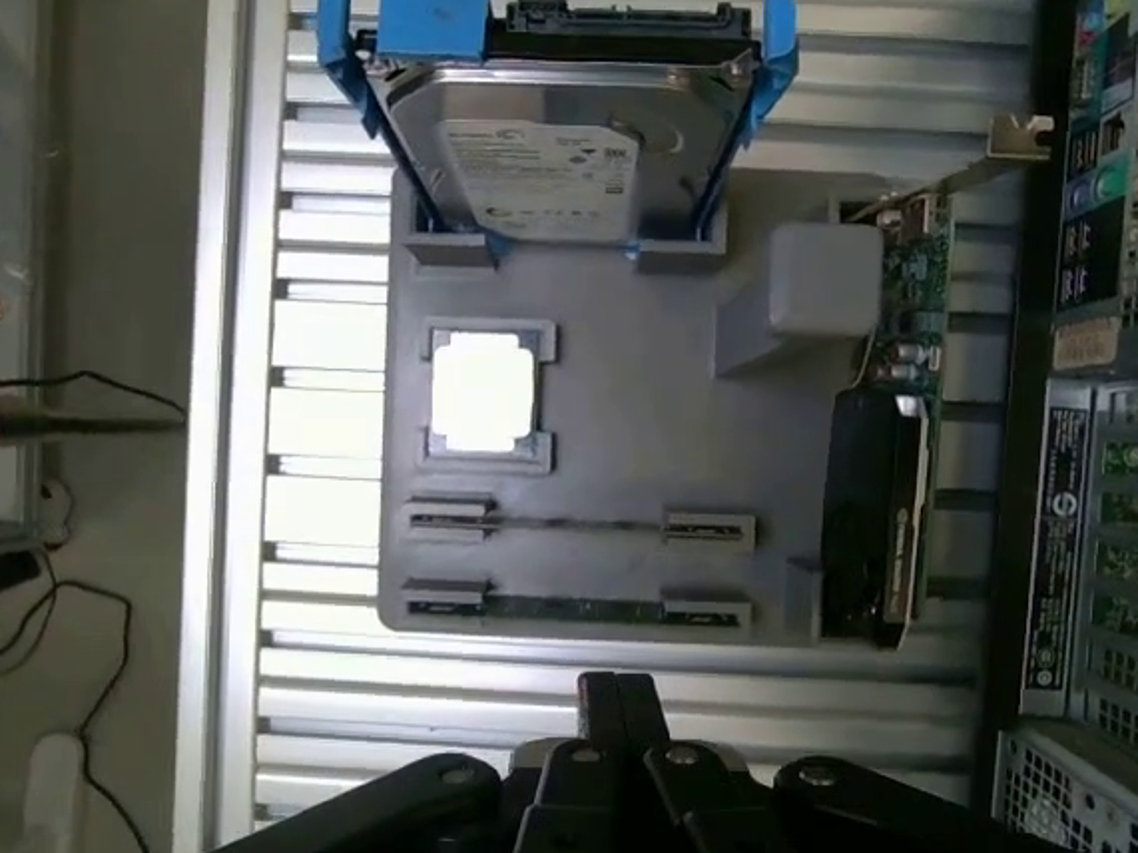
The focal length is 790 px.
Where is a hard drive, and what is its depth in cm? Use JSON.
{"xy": [551, 152], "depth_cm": 24.0}
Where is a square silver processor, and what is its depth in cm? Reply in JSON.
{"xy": [483, 393], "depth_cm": 33.0}
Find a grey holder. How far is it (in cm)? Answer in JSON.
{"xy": [616, 433], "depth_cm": 34.2}
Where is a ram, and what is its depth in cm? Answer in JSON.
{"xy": [561, 610], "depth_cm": 33.4}
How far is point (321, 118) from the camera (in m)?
0.36
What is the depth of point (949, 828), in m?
0.09
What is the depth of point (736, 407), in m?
0.34
